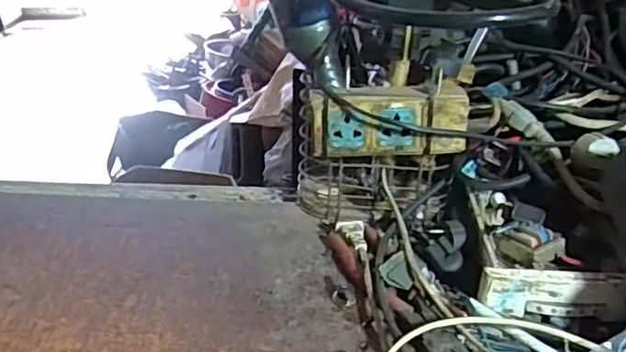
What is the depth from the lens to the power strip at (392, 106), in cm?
52.7
